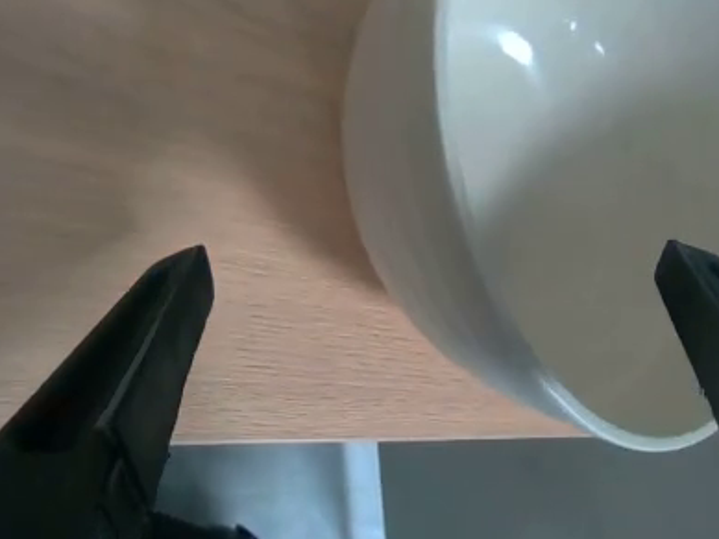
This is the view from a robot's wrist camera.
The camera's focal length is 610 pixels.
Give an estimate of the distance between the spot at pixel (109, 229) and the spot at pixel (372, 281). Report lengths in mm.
72 millimetres
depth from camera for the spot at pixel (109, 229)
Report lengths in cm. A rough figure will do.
13 centimetres
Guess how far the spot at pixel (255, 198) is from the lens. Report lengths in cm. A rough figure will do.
16 centimetres
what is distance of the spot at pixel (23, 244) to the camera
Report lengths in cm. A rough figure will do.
12 centimetres
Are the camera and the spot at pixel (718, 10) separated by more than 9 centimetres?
Yes
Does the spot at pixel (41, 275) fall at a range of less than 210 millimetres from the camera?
Yes
